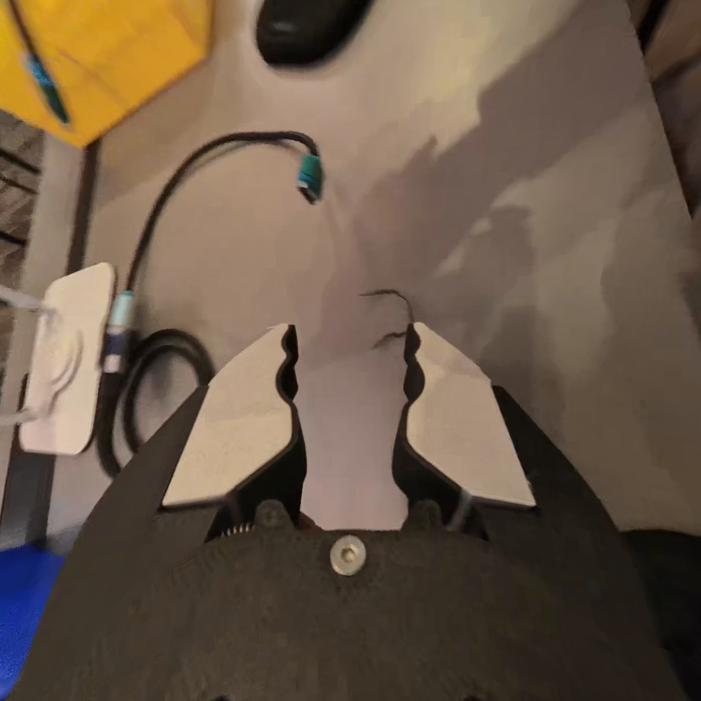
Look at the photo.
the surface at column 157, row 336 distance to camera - 11.5 in
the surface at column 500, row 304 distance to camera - 6.8 in
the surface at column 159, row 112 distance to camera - 14.8 in
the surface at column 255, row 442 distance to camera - 2.9 in
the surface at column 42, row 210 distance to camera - 19.0 in
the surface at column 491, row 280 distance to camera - 7.0 in
